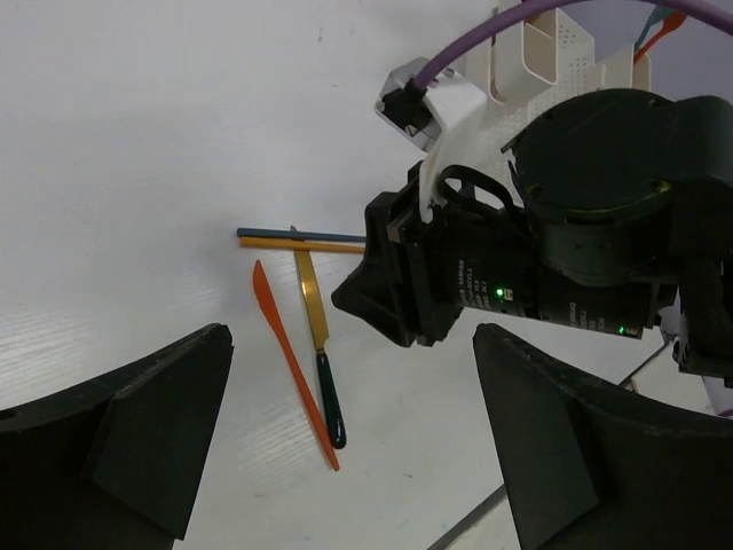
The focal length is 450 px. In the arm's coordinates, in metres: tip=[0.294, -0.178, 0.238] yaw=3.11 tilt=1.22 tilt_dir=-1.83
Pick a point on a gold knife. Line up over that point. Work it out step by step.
Gold knife: at (309, 285)
Where the gripper would land: (206, 371)
Error right in the image: about 0.081 m
Error up in the image: about 0.077 m
Image right, in the arm's axes = (cos(yaw), sin(yaw)) = (cos(3.11), sin(3.11)) = (-1.000, 0.032)
Image up, in the arm's axes = (-sin(yaw), cos(yaw)) = (-0.032, -1.000)
Move = error right * image right + error up * image up = 0.081 * (-1.000, 0.032) + 0.077 * (-0.032, -1.000) = (-0.083, -0.074) m
Goal = tip + move = (0.294, -0.178) + (-0.083, -0.074) = (0.211, -0.252) m
Distance to move = sqrt((-0.083)^2 + (-0.074)^2) = 0.111 m
Lined up to begin with (within 0.02 m)? 0.111 >= 0.02, so no
